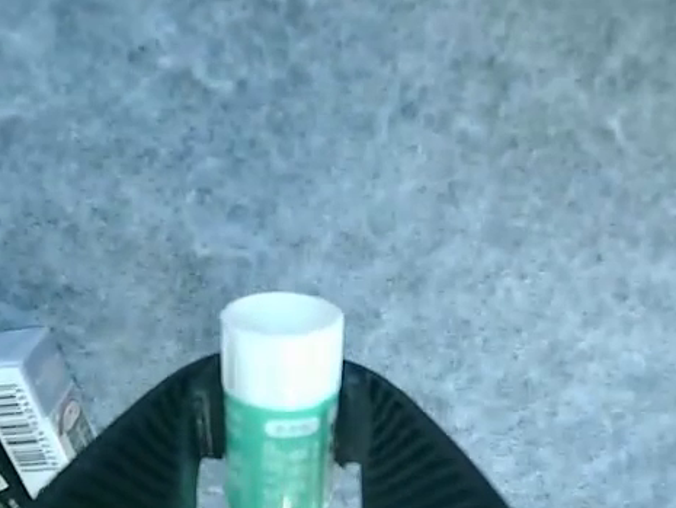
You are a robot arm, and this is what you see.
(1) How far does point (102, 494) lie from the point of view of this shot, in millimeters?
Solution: 88
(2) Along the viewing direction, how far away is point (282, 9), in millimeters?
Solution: 128
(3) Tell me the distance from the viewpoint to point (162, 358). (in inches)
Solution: 6.6
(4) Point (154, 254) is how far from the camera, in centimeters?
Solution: 15.4
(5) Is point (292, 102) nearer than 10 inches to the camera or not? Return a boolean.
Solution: true
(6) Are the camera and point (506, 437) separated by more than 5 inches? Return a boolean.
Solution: true
